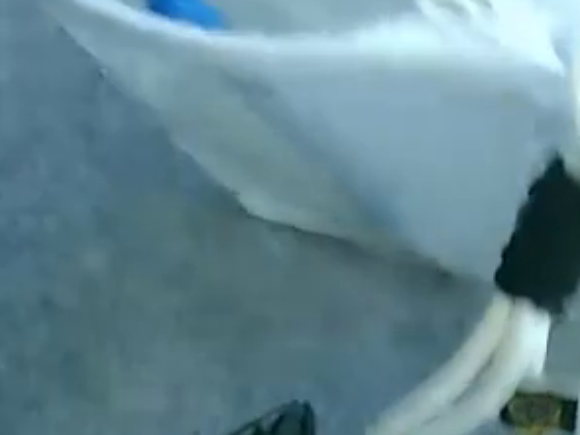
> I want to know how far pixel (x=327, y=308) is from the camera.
327 millimeters.
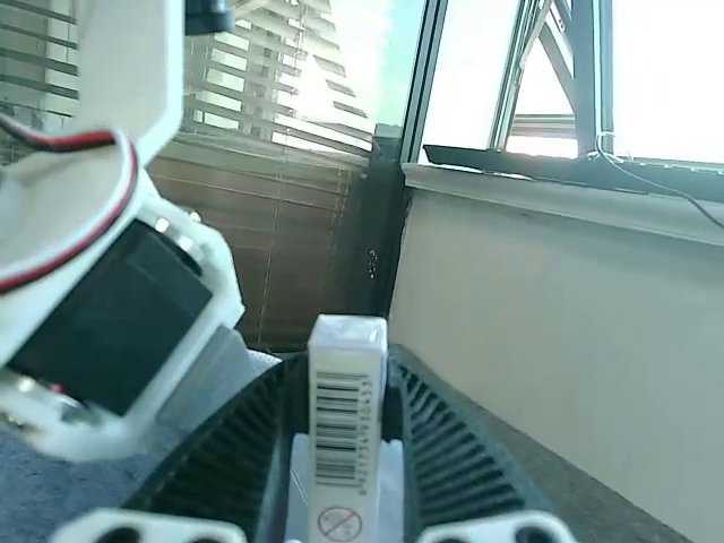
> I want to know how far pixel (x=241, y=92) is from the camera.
612 millimeters.
